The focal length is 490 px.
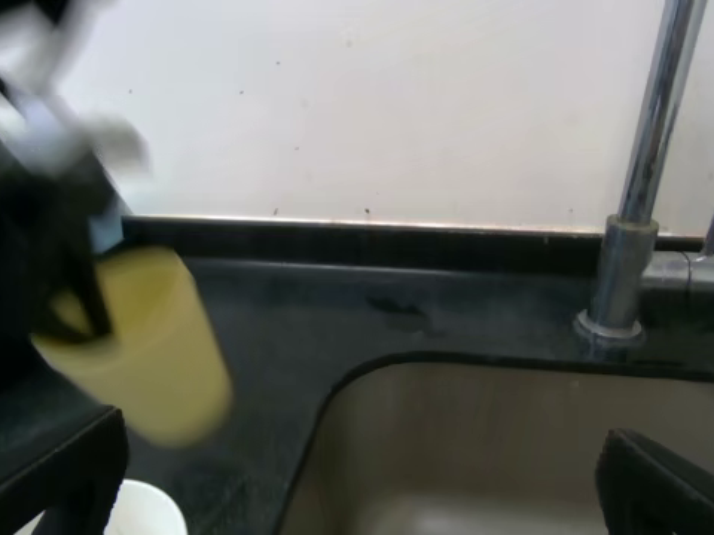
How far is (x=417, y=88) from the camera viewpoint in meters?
0.449

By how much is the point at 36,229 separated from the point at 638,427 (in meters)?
0.387

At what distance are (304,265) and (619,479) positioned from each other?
446 millimetres

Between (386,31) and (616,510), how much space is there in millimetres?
428

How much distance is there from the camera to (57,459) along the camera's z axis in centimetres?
7.4

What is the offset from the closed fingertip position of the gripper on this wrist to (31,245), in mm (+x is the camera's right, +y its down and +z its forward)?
(-135, -40, 101)

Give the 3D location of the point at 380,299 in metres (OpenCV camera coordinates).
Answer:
(0.022, 0.030, 0.452)

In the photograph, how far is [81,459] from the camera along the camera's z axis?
0.258 feet

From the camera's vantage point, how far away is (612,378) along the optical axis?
344 mm

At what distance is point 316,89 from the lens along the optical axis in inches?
18.27

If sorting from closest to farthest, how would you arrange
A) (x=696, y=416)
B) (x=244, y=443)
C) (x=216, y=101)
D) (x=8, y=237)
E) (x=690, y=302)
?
(x=8, y=237) → (x=244, y=443) → (x=696, y=416) → (x=690, y=302) → (x=216, y=101)

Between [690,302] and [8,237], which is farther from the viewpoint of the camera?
[690,302]

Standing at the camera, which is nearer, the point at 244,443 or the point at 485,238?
the point at 244,443

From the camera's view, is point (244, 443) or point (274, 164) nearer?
point (244, 443)

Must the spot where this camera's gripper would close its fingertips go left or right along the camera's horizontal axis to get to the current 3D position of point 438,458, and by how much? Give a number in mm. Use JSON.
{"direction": "right", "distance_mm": 60}

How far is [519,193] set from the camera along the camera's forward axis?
474mm

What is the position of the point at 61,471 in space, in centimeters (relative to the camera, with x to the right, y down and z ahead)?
(-4.5, 3.1, 7.4)

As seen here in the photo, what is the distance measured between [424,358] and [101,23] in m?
0.437

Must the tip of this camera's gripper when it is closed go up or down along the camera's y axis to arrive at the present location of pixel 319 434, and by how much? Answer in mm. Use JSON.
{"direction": "down", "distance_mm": 74}

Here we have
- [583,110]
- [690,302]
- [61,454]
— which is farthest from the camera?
[583,110]

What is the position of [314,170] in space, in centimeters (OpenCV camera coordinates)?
(-4.3, -9.9, 49.7)

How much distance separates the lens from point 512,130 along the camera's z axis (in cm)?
45.1

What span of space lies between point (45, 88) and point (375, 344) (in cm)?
43.5

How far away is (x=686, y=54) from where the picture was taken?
31.9cm

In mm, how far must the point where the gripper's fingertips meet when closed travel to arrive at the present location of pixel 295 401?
245

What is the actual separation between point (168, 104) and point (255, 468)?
0.374 metres

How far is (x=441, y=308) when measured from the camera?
0.434 meters
